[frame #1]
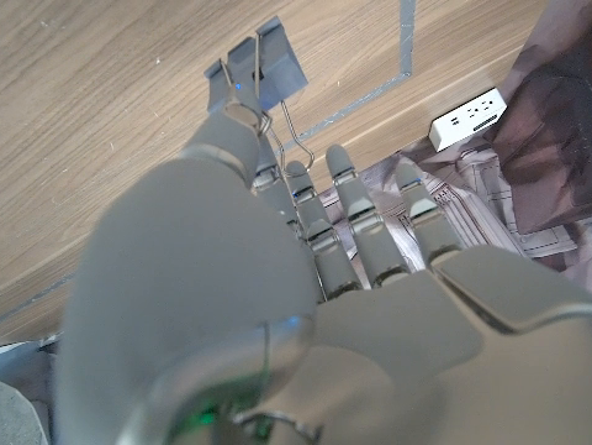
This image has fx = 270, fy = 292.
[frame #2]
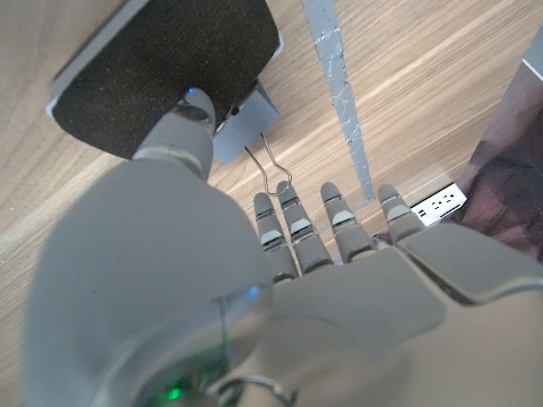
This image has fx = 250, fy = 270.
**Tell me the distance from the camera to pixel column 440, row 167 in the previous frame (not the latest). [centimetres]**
62.0

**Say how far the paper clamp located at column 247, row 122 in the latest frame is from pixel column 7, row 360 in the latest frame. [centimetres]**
48.8

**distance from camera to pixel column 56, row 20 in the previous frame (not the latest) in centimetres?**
22.1

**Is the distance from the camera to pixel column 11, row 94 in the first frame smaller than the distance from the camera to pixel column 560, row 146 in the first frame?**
yes

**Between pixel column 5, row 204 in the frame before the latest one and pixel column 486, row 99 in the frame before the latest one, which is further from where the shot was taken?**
pixel column 486, row 99 in the frame before the latest one

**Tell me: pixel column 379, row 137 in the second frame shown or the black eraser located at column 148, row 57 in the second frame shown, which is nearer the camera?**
black eraser located at column 148, row 57 in the second frame shown

